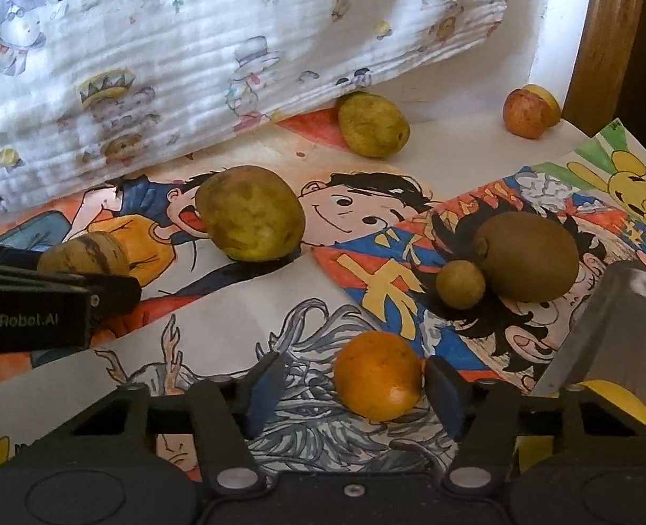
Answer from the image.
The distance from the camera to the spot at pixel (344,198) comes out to 291 mm.
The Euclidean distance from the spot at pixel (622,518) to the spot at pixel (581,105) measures 583 mm.
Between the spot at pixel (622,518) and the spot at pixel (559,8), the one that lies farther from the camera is the spot at pixel (559,8).
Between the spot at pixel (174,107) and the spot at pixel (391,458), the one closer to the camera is the spot at pixel (391,458).
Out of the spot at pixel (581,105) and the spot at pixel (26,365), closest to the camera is the spot at pixel (26,365).
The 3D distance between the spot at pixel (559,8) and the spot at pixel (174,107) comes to 526 mm.
